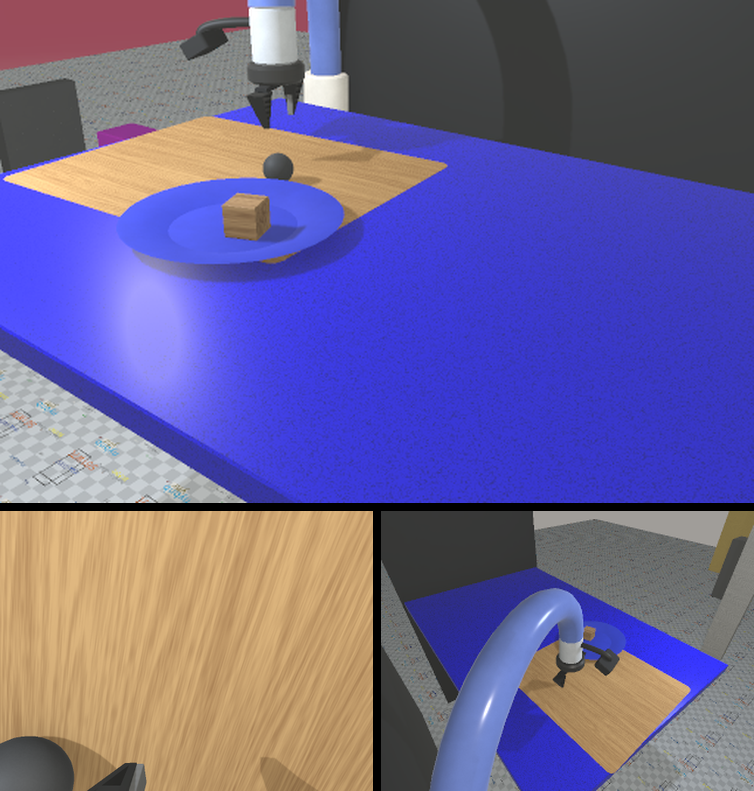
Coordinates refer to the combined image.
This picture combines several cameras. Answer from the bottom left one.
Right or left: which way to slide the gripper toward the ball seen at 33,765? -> Left, as far as I can tell.
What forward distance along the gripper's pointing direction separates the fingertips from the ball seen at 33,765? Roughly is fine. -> Looks like 3 cm.
